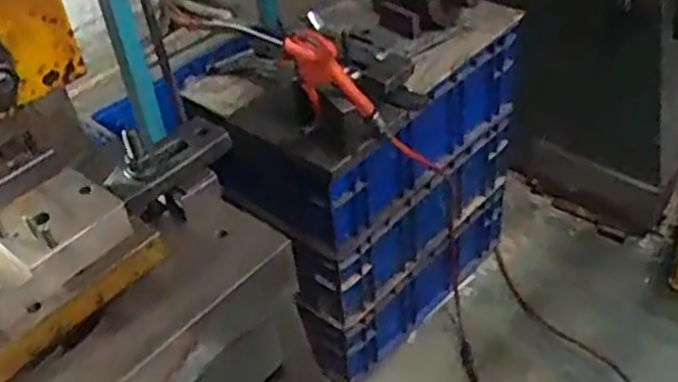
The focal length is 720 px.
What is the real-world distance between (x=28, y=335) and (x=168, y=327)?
0.102m

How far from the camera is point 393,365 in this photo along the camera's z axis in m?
1.297

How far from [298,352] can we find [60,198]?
353 mm

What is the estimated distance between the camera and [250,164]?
1031 millimetres

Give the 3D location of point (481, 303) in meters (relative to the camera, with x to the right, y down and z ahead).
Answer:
(0.289, 0.229, 1.465)

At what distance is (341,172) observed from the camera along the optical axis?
35.77 inches

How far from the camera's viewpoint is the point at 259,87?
42.17 inches

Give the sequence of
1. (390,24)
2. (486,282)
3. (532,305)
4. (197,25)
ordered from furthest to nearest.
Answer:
(197,25)
(486,282)
(532,305)
(390,24)

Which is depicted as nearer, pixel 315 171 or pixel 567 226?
pixel 315 171

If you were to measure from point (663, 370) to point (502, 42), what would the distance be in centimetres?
62.0

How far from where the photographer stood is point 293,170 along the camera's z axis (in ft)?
3.102

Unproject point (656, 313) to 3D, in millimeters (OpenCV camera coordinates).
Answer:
(569, 219, 1295)

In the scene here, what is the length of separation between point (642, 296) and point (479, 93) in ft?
1.652

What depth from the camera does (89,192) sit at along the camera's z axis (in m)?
0.554

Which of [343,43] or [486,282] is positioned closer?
[343,43]

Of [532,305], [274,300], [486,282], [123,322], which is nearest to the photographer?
[123,322]

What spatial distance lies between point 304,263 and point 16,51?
73.9 centimetres

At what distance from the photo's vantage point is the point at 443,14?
3.621ft

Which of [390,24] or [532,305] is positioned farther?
[532,305]

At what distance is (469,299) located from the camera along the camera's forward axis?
4.701 ft

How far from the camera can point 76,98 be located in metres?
1.933

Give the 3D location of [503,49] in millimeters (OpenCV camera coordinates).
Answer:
(267, -229, 1172)

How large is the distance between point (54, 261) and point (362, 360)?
798 millimetres
